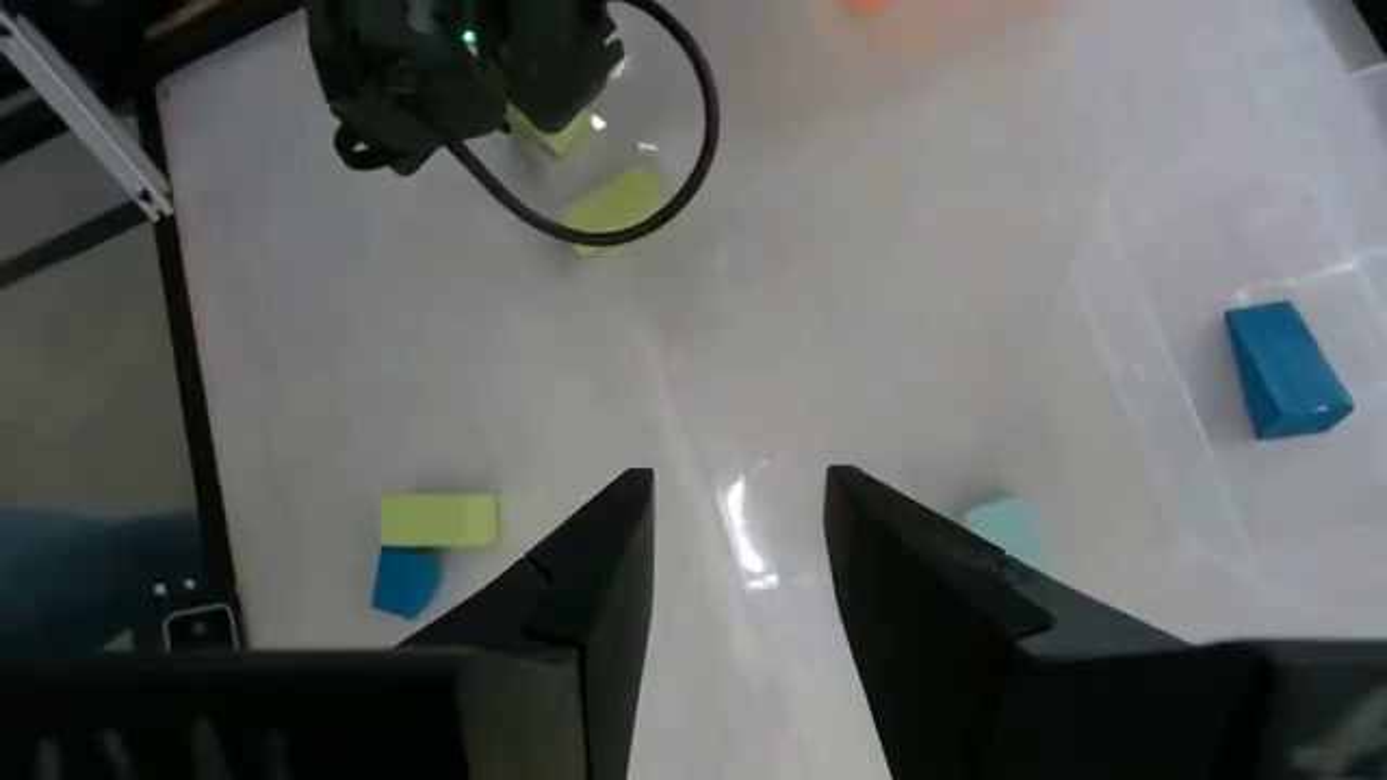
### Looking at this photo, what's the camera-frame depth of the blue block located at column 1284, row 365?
Approximately 330 millimeters

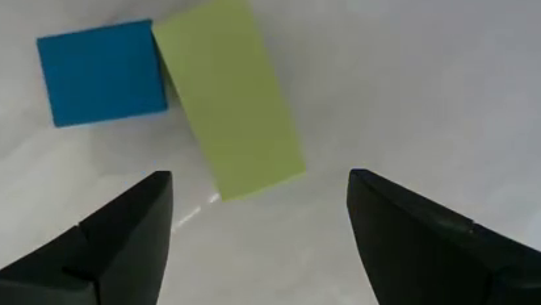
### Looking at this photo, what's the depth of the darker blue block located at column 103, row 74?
Approximately 132 millimeters

